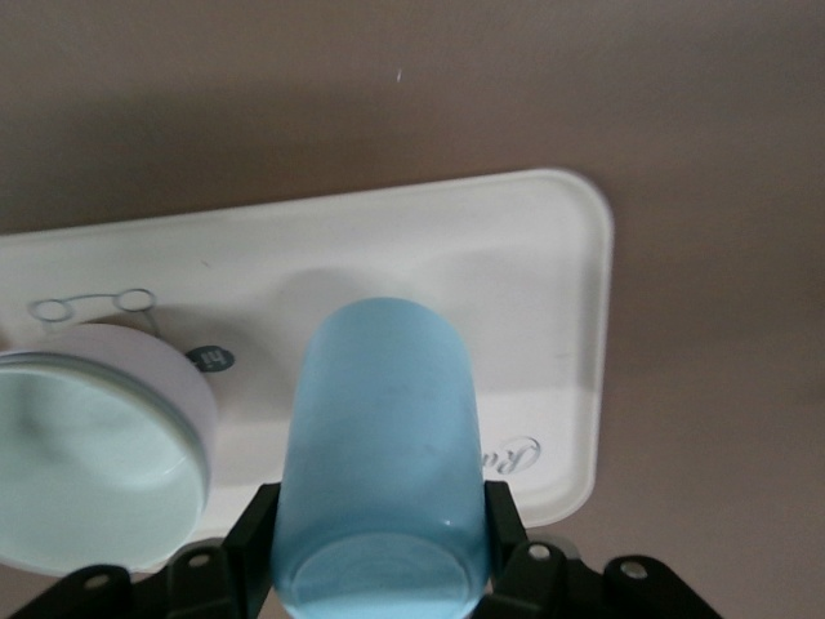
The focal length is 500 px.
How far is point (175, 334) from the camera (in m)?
0.247
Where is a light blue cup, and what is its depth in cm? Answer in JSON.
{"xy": [382, 525], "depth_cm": 11.9}
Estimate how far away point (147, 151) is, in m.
0.207
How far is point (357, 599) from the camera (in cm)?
12.6
